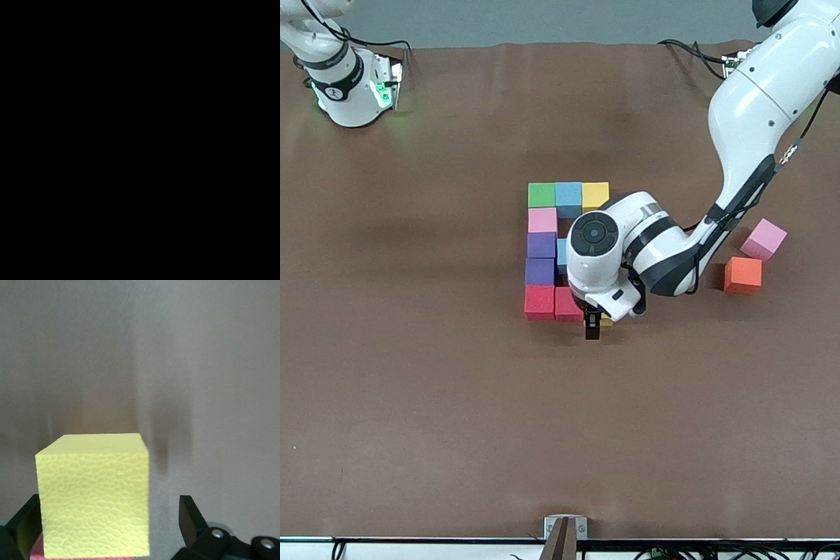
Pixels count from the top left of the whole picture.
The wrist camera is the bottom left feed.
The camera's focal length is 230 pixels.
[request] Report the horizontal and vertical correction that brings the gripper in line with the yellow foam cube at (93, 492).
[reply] Left 0.7 centimeters / up 3.0 centimeters.
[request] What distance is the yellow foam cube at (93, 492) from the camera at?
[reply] 11.7 centimeters.
